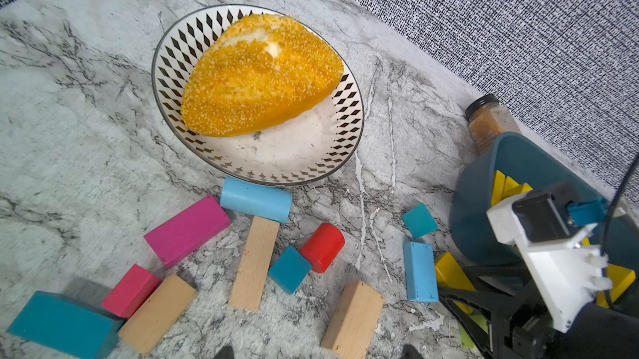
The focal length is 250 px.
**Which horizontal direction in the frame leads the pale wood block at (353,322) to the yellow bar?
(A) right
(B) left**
(A)

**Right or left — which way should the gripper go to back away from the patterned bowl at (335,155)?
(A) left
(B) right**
(A)

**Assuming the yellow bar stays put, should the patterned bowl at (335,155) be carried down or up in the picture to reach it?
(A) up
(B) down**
(B)

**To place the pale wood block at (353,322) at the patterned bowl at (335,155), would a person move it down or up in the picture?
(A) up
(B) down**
(A)

